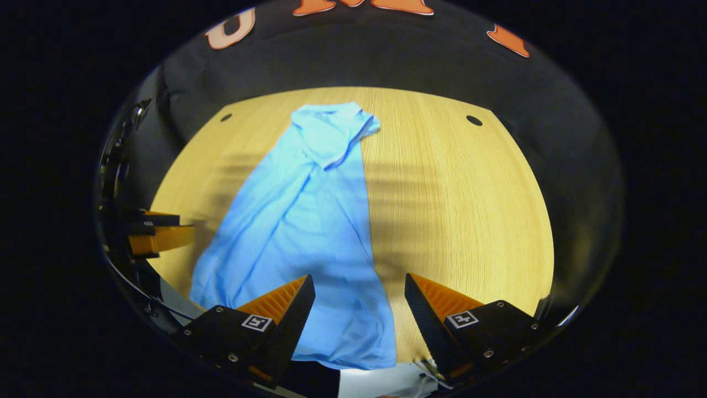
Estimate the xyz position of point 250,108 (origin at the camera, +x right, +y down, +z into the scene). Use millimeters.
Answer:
(-377, -390, 471)

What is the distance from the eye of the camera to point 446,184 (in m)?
0.276

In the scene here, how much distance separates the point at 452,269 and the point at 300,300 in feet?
0.668

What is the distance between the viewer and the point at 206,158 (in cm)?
34.8

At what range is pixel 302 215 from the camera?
242 mm

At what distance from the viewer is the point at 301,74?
43.1 centimetres

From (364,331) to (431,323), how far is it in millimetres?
146

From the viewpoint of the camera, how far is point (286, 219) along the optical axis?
0.239 meters

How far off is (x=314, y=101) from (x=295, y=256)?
48.5cm

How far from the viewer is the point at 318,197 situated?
0.257 meters

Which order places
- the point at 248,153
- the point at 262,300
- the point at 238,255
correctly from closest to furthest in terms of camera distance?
the point at 262,300 → the point at 238,255 → the point at 248,153

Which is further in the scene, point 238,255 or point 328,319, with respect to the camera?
point 238,255

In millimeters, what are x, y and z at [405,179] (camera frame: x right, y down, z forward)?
(84, -44, 283)

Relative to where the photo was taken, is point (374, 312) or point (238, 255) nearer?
point (374, 312)

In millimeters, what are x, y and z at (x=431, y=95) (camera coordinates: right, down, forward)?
(263, -417, 457)

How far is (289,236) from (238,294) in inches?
5.24

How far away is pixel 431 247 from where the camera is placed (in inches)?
8.83

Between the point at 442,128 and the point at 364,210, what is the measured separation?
1.034 ft

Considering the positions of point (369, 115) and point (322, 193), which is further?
point (369, 115)

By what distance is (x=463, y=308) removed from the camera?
0.241 feet

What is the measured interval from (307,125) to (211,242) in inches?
12.96

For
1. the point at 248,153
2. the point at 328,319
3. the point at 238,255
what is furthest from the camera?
the point at 248,153

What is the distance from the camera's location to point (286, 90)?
510mm
